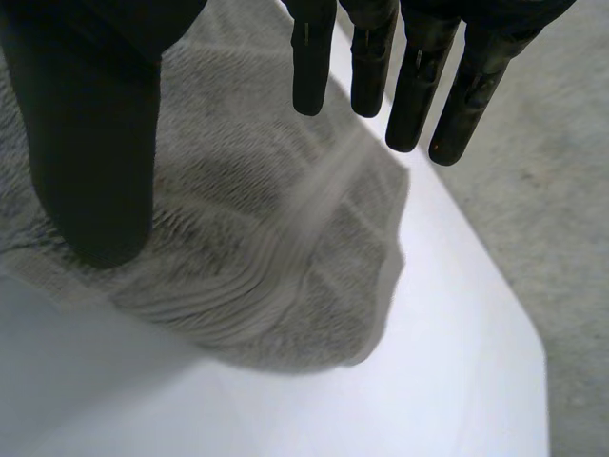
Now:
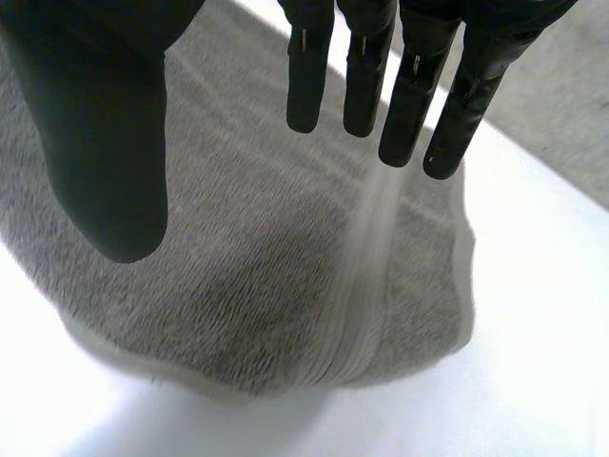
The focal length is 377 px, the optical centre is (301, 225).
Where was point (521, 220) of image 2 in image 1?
[432, 255]
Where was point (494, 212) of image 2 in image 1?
[411, 240]
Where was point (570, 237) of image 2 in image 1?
[467, 285]
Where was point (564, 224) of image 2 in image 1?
[466, 272]
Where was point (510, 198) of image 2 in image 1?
[428, 232]
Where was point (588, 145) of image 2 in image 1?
[502, 208]
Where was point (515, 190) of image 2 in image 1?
[433, 227]
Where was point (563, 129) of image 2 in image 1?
[487, 187]
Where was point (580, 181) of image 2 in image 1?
[487, 239]
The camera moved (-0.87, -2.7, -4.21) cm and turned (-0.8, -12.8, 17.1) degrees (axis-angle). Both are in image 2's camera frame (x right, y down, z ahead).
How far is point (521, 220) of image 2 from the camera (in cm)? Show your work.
Match in image 1: (432, 255)
Lens distortion: small
Corrected for the turn = (432, 255) rotated by (0.8, 12.8, -17.1) degrees = (538, 195)
Parallax in y = 195 − 220 = -25 px
Pixels from centre = 195 − 225 = -30 px
Depth = (focal length × move down − pixels from centre × move ahead) / parallax = (377 × (-2.7) − (-30) × (-4.21)) / (-25) = (-1017.9 − 126.3) / (-25) = -1144.2 / (-25) = 45.8 cm
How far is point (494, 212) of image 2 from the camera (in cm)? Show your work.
Match in image 1: (411, 240)
Lens distortion: small
Corrected for the turn = (411, 240) rotated by (0.8, 12.8, -17.1) degrees = (508, 186)
Parallax in y = 186 − 212 = -26 px
Pixels from centre = 186 − 225 = -39 px
Depth = (focal length × move down − pixels from centre × move ahead) / parallax = (377 × (-2.7) − (-39) × (-4.21)) / (-26) = (-1017.9 − 164.19) / (-26) = -1182.09 / (-26) = 45.5 cm
